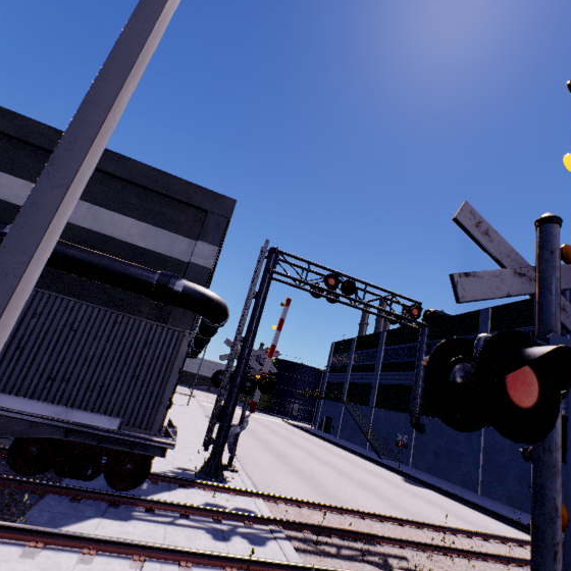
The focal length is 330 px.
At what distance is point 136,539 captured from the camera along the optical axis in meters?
5.86

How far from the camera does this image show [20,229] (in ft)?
6.56

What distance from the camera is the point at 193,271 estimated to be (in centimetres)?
1364

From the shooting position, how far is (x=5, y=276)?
191cm

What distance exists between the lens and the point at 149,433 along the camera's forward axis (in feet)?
25.3

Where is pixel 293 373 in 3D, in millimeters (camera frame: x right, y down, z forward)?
(1805, 20380, 73664)

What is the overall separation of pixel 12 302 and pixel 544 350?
318 cm

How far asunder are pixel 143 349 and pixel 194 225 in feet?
24.5

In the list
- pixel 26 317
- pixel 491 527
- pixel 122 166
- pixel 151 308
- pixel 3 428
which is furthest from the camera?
pixel 491 527

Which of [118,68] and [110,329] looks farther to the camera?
[110,329]

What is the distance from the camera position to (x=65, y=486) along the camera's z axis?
22.9 ft

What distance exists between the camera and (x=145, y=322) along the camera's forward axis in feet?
27.4

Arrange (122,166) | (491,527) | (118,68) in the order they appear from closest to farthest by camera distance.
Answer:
(118,68), (122,166), (491,527)

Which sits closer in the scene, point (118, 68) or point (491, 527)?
point (118, 68)

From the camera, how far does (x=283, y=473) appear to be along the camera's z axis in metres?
15.6

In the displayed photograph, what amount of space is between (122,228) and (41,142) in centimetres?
440

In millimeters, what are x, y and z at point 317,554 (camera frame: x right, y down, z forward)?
(762, 6364, 7401)

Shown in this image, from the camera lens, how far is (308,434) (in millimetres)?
41598

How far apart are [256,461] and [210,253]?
11.1 meters

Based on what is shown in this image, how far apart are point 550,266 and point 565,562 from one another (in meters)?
2.28

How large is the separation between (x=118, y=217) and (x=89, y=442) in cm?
915

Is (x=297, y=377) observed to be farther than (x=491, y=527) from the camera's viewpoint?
Yes

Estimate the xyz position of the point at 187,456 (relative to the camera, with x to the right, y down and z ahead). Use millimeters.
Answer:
(-4012, 7019, 13115)
